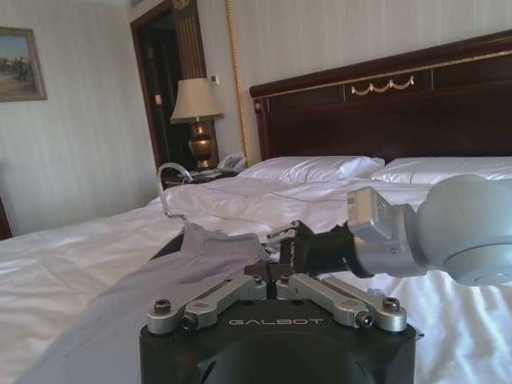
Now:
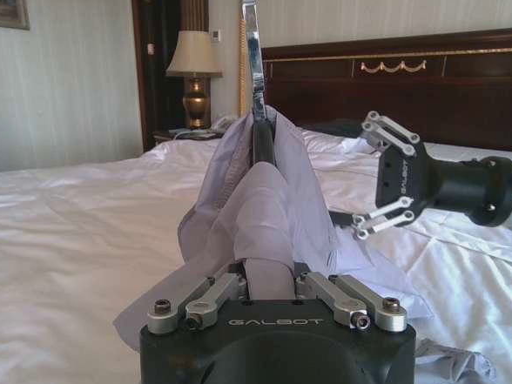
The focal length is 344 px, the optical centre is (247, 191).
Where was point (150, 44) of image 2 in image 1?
[157, 95]
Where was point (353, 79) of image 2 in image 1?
[346, 103]
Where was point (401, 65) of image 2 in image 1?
[390, 84]
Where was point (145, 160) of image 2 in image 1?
[150, 209]
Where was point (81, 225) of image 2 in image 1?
[71, 284]
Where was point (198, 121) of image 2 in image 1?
[205, 162]
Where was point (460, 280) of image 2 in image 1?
[437, 309]
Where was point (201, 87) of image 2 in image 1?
[205, 130]
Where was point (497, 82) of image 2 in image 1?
[488, 88]
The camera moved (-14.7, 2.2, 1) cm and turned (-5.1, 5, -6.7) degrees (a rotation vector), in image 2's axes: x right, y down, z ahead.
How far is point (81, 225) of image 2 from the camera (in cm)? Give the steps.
Match in image 1: (71, 284)
Lens distortion: small
Without the rotation = (71, 284) rotated by (5.1, -5, 6.7) degrees = (26, 232)
Disparity in x = 26 - 81 = -55 px
Pixels from centre = 26 - 247 = -221 px
Depth = (focal length * move right - pixels from centre * move ahead) / disparity = (344 * (-14.7) - (-221) * 1) / (-55) = (-5056.8 - (-221)) / (-55) = -4835.8 / (-55) = 87.9 cm
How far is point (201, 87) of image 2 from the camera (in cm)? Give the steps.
Match in image 1: (205, 130)
Lens distortion: small
Without the rotation = (205, 130) rotated by (5.1, -5, 6.7) degrees = (183, 90)
Disparity in x = 183 - 201 = -18 px
Pixels from centre = 183 - 247 = -64 px
Depth = (focal length * move right - pixels from centre * move ahead) / disparity = (344 * (-14.7) - (-64) * 1) / (-18) = (-5056.8 - (-64)) / (-18) = -4992.8 / (-18) = 277.4 cm
